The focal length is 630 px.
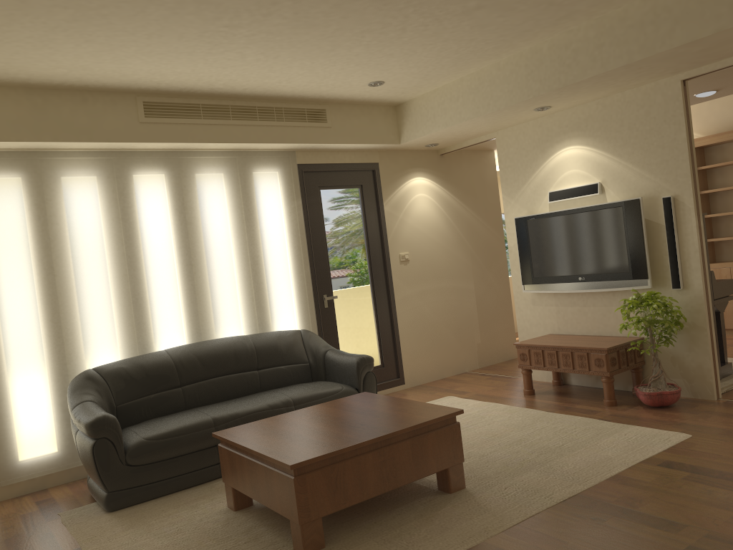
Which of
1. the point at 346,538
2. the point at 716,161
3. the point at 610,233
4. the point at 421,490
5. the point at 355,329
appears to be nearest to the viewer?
the point at 346,538

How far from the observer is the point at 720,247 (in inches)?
316

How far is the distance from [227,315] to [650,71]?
158 inches

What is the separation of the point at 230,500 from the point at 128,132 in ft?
9.71

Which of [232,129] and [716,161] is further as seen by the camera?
[716,161]

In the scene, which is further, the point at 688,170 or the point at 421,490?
the point at 688,170

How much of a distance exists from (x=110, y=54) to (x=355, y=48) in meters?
1.69

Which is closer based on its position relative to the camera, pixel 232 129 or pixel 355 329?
pixel 232 129

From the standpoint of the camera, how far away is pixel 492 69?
217 inches

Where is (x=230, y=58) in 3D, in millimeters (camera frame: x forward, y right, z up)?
(4558, -979, 1555)

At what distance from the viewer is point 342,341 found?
21.4 feet

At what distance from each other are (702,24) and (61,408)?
17.4ft

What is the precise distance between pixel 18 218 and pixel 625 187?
194 inches

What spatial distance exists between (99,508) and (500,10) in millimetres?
4291

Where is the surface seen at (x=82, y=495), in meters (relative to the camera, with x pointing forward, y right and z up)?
(4.59, -2.05, -1.60)

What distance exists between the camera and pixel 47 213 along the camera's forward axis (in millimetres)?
4951

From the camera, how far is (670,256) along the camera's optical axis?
5.18 m

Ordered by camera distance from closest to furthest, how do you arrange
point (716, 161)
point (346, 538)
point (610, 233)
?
point (346, 538) → point (610, 233) → point (716, 161)

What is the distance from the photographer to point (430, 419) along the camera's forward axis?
12.1ft

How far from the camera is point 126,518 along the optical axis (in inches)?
158

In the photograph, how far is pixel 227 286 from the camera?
5.77 metres

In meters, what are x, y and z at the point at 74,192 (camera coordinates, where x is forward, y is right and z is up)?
(5.07, -2.33, 0.66)

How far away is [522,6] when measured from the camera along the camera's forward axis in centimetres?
425
